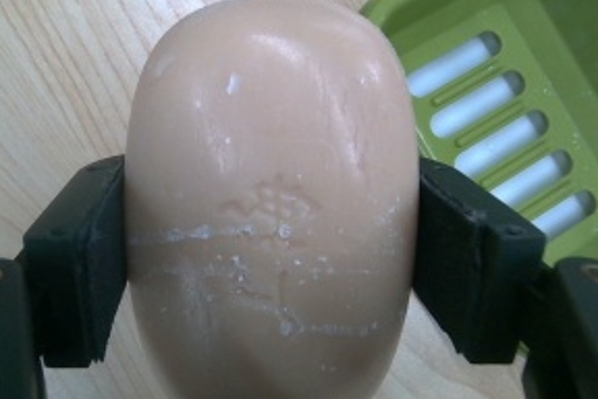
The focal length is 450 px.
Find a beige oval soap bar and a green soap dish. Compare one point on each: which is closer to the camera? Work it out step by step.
Beige oval soap bar: pixel (273, 161), depth ≈ 7.8 cm
Green soap dish: pixel (542, 82), depth ≈ 16.8 cm
Depths: 7.8 < 16.8
Closer: beige oval soap bar
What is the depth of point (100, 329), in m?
0.07
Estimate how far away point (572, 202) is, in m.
0.17
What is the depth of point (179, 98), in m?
0.08
